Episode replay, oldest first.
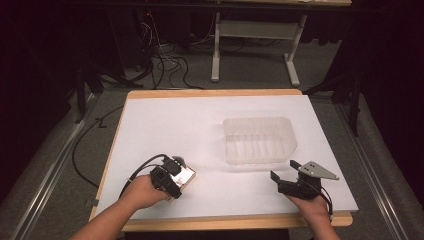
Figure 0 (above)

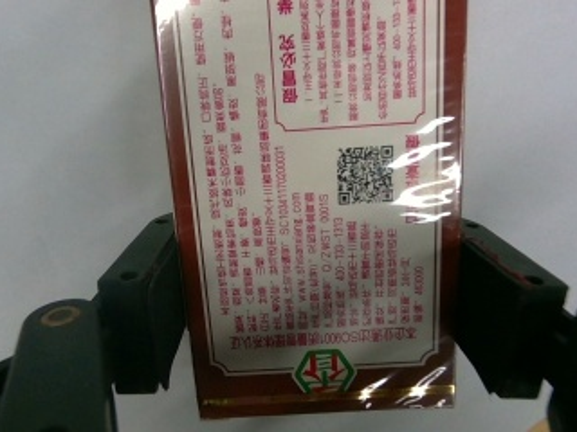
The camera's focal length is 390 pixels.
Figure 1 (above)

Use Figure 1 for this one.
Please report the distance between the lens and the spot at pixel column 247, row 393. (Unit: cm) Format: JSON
{"answer_cm": 8.7}
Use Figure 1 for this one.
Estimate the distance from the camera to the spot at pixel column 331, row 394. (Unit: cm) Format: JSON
{"answer_cm": 8.8}
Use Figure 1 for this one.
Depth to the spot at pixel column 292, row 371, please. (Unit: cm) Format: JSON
{"answer_cm": 8.7}
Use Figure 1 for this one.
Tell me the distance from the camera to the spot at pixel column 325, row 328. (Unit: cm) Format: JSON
{"answer_cm": 8.6}
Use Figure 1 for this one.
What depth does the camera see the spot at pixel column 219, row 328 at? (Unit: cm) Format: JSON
{"answer_cm": 8.5}
